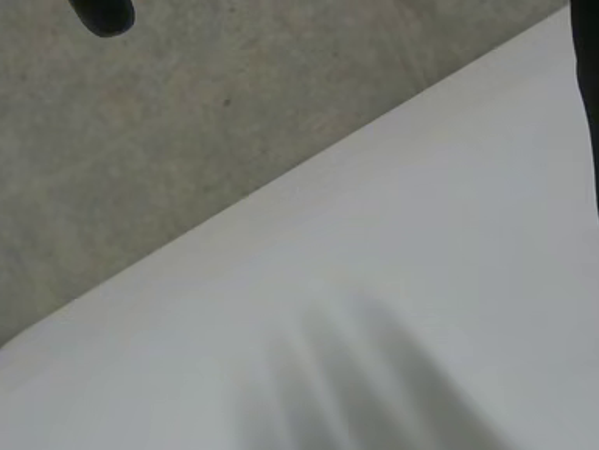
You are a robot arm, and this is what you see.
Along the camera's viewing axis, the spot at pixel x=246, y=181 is 69 centimetres out.
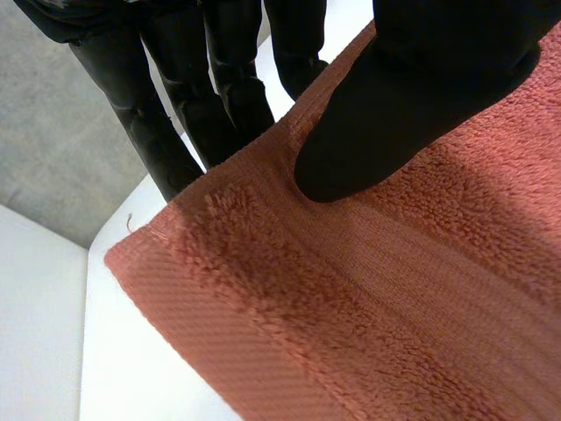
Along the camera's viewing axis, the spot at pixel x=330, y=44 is 42 centimetres out.
